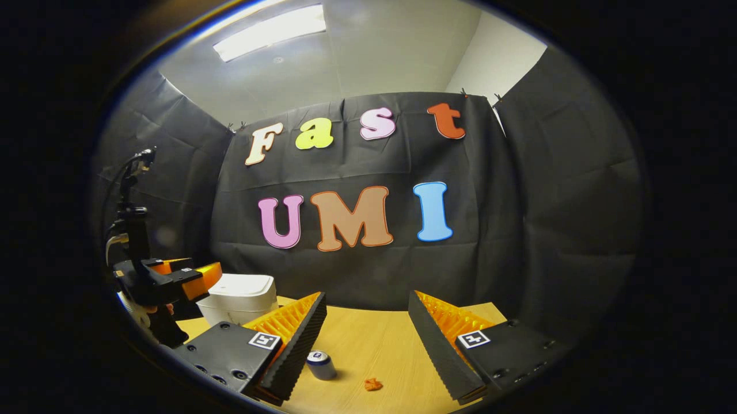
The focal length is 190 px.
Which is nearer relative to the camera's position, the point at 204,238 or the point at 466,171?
the point at 466,171

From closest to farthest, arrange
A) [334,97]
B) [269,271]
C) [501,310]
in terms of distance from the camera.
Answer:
[501,310]
[269,271]
[334,97]

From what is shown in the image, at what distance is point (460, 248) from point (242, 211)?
46.70 inches

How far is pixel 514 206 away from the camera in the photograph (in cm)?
69.6

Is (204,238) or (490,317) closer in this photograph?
(490,317)

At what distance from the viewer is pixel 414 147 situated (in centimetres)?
83.4

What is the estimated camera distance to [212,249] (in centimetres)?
98.3

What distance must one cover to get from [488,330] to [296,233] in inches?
34.93

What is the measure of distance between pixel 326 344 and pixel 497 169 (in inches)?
43.78

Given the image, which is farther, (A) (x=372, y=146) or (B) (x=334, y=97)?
(B) (x=334, y=97)

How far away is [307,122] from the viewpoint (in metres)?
0.985

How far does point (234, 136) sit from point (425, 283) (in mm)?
1823

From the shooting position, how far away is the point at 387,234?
0.788 metres

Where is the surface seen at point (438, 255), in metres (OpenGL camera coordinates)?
(0.307, -0.142, -0.739)

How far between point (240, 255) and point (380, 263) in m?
0.809

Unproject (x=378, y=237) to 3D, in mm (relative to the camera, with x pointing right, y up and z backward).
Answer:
(56, -58, -794)

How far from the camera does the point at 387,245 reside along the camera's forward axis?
2.587 ft

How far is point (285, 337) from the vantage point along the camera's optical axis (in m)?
0.078

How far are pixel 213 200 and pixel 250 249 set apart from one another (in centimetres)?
60.2

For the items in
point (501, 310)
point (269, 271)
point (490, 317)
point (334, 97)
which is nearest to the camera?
point (490, 317)

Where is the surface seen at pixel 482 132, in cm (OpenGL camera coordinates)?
(64.7, 58.1, -77.9)

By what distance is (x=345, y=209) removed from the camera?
82.6 cm

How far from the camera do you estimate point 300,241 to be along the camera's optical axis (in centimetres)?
85.7
